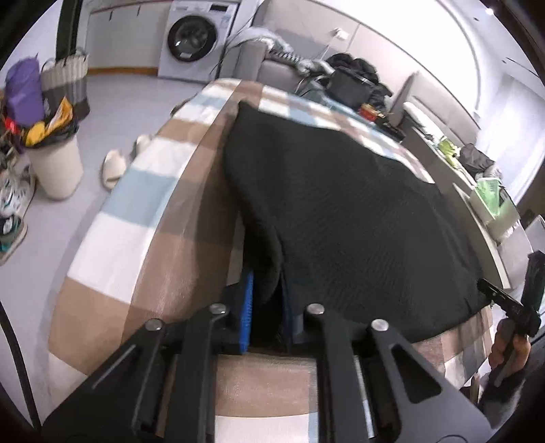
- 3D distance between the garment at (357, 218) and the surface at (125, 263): 0.244m.
